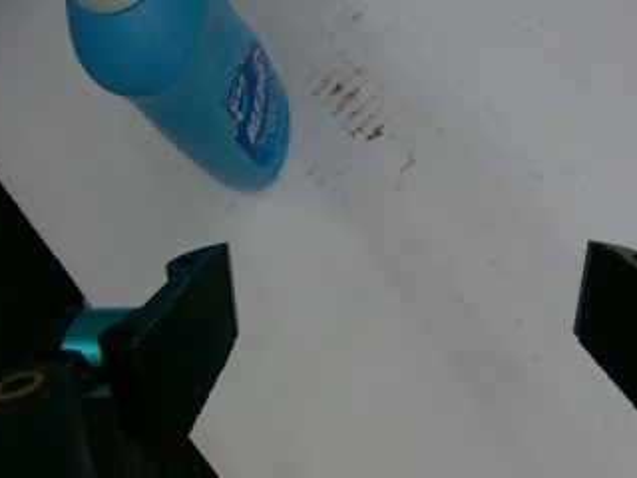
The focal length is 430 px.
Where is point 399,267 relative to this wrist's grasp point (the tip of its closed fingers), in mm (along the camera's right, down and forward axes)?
(38, 14, 194)

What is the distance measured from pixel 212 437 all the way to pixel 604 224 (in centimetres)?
31.5

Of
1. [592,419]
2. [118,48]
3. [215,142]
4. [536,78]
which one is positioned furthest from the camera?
[536,78]

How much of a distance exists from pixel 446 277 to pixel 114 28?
23.8 cm

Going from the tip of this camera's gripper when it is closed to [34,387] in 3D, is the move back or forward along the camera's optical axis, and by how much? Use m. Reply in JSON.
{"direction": "back", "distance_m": 0.051}

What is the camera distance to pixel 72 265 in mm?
336

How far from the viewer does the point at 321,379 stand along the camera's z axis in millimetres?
303

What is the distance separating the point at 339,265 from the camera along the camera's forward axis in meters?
0.311

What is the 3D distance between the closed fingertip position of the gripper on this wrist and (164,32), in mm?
125

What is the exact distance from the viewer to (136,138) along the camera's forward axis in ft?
1.126

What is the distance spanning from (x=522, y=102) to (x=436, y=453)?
0.258 metres

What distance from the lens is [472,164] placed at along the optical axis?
1.008ft

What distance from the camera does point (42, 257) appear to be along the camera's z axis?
38.5 cm

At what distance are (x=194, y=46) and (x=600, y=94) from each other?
0.290 meters

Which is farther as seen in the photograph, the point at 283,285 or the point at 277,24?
the point at 277,24

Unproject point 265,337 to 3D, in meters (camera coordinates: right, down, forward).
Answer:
(-0.036, 0.070, 0.311)

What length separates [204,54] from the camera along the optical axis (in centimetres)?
18.4

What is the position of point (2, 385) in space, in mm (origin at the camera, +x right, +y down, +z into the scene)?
(-42, 20, 62)

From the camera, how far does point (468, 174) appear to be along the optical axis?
307 millimetres

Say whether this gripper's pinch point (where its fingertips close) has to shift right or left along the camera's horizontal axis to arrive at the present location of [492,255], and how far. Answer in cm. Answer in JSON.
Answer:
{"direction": "right", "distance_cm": 10.4}

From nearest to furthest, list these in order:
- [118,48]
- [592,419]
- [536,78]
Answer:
[118,48] → [592,419] → [536,78]

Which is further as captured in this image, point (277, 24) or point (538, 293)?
point (277, 24)

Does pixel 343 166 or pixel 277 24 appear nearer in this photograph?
pixel 343 166

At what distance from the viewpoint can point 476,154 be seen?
0.308m

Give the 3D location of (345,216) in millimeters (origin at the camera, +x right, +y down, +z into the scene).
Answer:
(20, -17, 314)

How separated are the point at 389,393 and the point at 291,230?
13.4 centimetres

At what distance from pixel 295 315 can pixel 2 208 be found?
0.904ft
